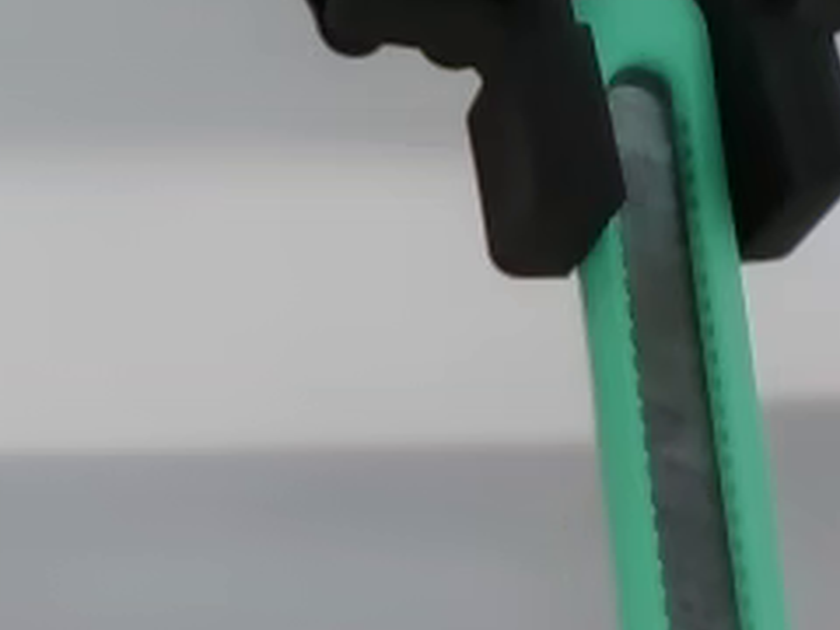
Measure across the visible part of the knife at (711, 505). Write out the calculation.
Actual size ≈ 1.5 cm
Edge pixels: (606, 518), (773, 498)
Size in pixels = √((773 − 606)² + (518 − 498)²) = 168 px
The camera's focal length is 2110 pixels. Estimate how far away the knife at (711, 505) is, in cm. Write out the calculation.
Depth = focal length × actual size ÷ size in pixels = 2110 × 1.5 ÷ 168 = 18.8 cm
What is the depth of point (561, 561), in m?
0.340
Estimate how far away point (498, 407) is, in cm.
36.0
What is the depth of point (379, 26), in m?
0.198
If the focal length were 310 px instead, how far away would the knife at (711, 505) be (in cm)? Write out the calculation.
Depth = focal length × actual size ÷ size in pixels = 310 × 1.5 ÷ 168 = 2.8 cm
